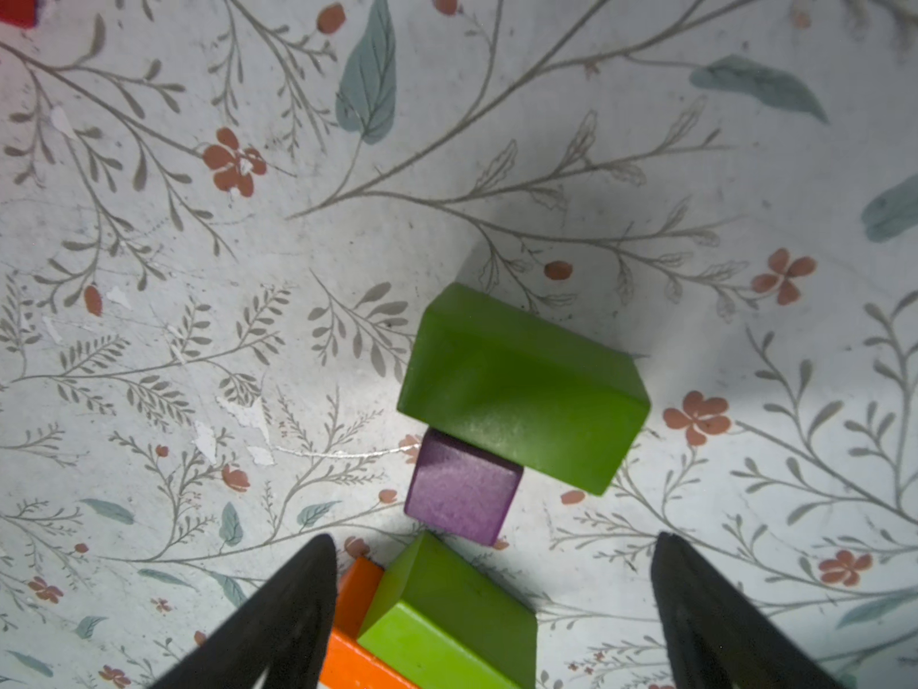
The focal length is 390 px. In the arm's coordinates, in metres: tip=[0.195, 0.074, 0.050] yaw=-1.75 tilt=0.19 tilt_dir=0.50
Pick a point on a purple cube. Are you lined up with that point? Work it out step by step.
Purple cube: at (459, 504)
Where the gripper would land: (511, 509)
Gap right in the image ≈ -0.015 m
Gap up in the image ≈ 0.000 m
Image right, in the arm's axes = (cos(yaw), sin(yaw)) = (cos(-1.75), sin(-1.75)) = (-0.178, -0.984)
Image up, in the arm's axes = (-sin(yaw), cos(yaw)) = (0.984, -0.178)
Move = gap right × image right + gap up × image up = -0.015 × (-0.178, -0.984) + 0.000 × (0.984, -0.178) = (0.003, 0.015) m
Goal = tip + move = (0.195, 0.074) + (0.003, 0.015) = (0.198, 0.089) m
Length of the move = √(0.003² + 0.015²) = 0.015 m
Lined up (within 0.02 m)? 0.015 < 0.02, so yes
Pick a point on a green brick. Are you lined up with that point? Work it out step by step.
Green brick: at (521, 388)
Where the gripper would land: (511, 509)
Gap right in the image ≈ 0.002 m
Gap up in the image ≈ 0.036 m
Image right, in the arm's axes = (cos(yaw), sin(yaw)) = (cos(-1.75), sin(-1.75)) = (-0.178, -0.984)
Image up, in the arm's axes = (-sin(yaw), cos(yaw)) = (0.984, -0.178)
Move = gap right × image right + gap up × image up = 0.002 × (-0.178, -0.984) + 0.036 × (0.984, -0.178) = (0.035, -0.008) m
Goal = tip + move = (0.195, 0.074) + (0.035, -0.008) = (0.230, 0.066) m
Length of the move = √(0.035² + (-0.008)²) = 0.036 m
Lined up (within 0.02 m)? 0.036 ≥ 0.02, so no
